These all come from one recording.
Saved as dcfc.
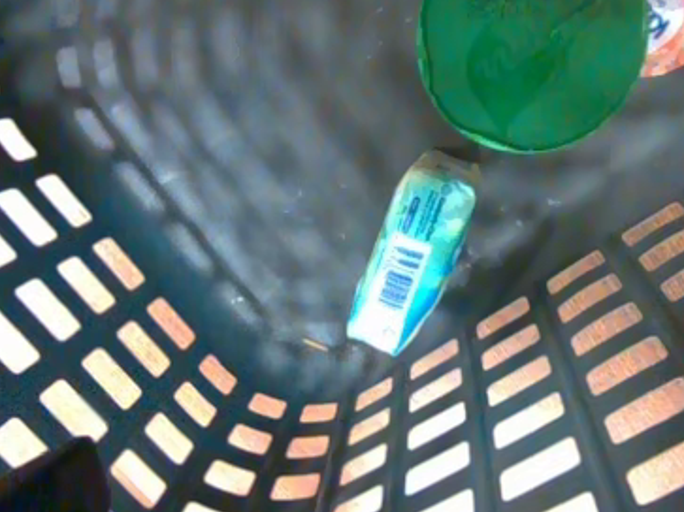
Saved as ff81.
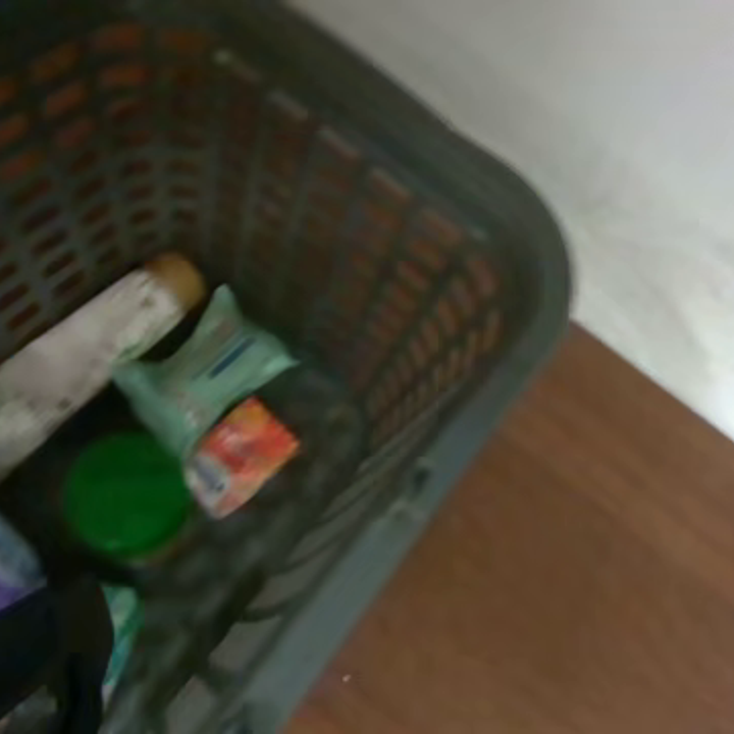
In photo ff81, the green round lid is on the left.
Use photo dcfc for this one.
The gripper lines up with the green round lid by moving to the right.
